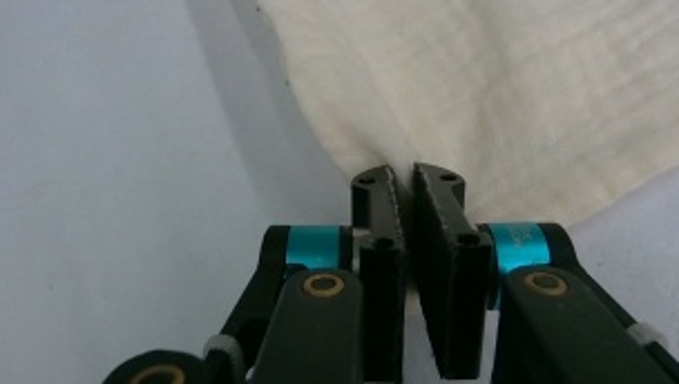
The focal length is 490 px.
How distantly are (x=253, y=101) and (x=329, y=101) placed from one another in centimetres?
2.1

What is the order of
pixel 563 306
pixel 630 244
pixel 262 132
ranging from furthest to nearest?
pixel 262 132
pixel 630 244
pixel 563 306

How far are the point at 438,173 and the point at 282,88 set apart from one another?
5.1 centimetres

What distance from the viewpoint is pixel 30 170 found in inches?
5.27

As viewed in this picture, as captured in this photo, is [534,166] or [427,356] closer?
[427,356]

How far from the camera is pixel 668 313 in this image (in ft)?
0.330

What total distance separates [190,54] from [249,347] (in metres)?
0.095

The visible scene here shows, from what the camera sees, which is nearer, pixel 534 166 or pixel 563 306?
pixel 563 306

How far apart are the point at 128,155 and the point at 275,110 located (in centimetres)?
4.1

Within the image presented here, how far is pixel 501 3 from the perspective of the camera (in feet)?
0.421

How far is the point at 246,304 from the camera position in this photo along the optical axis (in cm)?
7.6

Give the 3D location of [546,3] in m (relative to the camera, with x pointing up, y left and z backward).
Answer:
(0.050, -0.055, -0.126)

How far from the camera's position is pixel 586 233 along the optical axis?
0.108 metres

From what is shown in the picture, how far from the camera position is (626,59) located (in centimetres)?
11.9

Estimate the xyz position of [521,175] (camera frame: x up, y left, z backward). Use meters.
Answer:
(0.004, -0.043, -0.114)

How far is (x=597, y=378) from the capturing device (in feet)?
0.170

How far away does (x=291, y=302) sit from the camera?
0.067 m

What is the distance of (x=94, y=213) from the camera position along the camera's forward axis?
127 millimetres

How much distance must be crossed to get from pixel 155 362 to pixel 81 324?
7.3cm

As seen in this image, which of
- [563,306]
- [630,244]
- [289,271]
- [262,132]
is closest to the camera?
[563,306]

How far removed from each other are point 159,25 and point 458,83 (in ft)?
0.289

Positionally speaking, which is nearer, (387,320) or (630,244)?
(387,320)

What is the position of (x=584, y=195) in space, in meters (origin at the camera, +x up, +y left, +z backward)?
(-0.001, -0.057, -0.111)
